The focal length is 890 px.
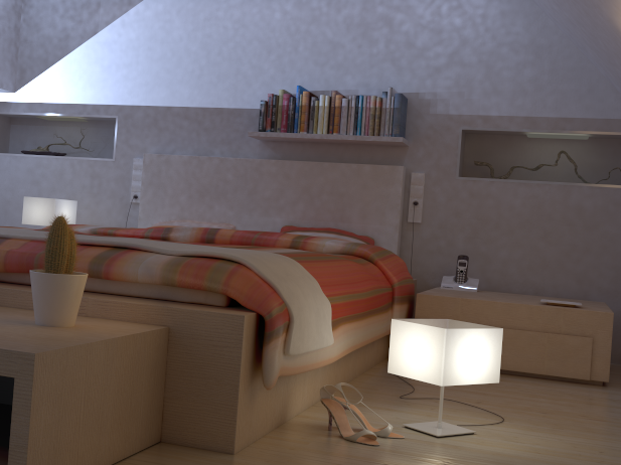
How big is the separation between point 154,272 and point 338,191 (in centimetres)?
287

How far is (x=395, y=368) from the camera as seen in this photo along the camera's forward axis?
2.80 metres

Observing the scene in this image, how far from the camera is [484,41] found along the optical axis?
202 inches

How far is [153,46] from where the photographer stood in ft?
18.6

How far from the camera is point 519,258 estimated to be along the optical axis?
16.6 feet

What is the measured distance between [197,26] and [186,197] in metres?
1.10

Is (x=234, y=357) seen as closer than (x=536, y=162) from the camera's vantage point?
Yes

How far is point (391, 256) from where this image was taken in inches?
169

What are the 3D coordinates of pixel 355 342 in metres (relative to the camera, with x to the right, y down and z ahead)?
(0.16, 0.41, 3.33)

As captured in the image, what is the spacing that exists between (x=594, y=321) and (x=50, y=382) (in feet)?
9.48

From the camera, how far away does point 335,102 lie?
5163 mm

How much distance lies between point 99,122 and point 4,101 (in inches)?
26.0

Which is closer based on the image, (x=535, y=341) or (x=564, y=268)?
(x=535, y=341)

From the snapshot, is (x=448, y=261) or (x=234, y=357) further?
(x=448, y=261)

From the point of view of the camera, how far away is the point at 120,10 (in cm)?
575

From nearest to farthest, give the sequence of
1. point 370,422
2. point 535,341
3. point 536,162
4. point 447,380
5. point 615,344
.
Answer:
1. point 447,380
2. point 370,422
3. point 535,341
4. point 615,344
5. point 536,162

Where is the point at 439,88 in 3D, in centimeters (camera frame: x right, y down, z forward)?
(74, -83, 520)

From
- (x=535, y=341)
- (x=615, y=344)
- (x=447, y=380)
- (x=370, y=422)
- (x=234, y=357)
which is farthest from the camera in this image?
(x=615, y=344)

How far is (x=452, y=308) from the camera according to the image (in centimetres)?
423

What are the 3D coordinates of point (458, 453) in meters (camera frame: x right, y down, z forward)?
(0.41, 0.61, 2.55)

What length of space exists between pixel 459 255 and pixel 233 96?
1.69 meters

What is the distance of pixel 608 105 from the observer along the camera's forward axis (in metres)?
4.97

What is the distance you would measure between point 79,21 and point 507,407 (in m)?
3.93
